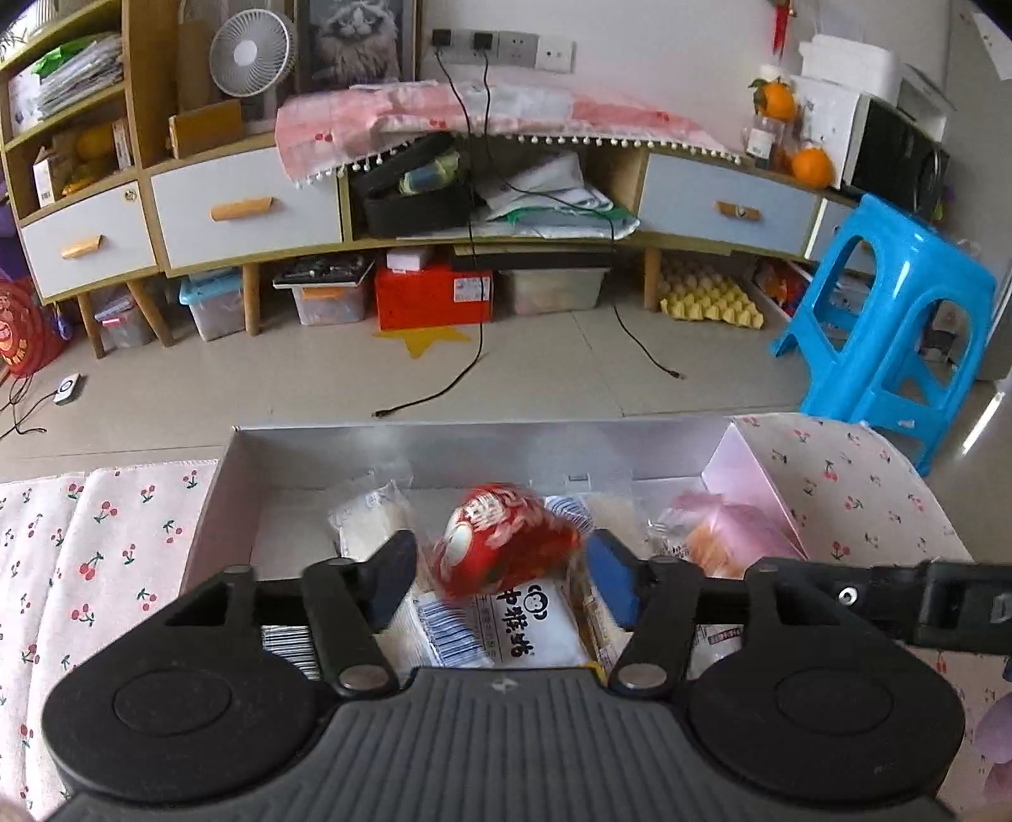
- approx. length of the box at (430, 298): 22 cm.
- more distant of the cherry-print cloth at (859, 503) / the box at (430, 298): The box.
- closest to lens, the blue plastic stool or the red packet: The red packet.
